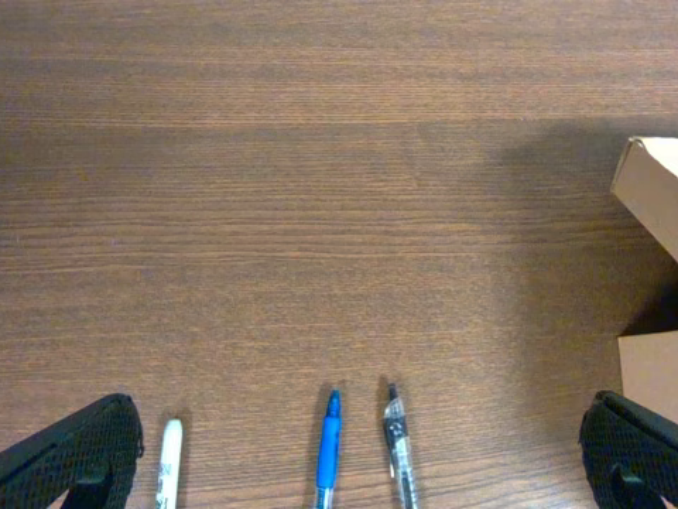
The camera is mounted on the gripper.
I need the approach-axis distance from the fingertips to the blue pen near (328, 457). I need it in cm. Approx. 12.6 cm.
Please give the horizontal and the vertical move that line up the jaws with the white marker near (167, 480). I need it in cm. Left 12.1 cm / down 16.9 cm.
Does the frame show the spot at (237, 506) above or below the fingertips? Below.
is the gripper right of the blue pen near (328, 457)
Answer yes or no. Yes.
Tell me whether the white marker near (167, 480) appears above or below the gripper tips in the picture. Below.
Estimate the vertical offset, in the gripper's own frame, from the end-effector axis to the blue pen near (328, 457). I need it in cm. Down 16.1 cm.
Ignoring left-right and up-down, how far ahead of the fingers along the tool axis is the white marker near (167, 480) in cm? Approx. 11.5 cm.
